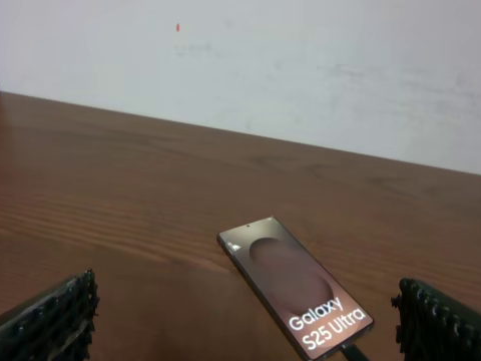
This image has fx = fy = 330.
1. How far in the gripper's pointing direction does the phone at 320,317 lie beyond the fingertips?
That'd be 131 millimeters.
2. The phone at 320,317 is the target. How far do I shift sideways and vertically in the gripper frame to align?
You'd move 57 millimeters right and 159 millimeters down.
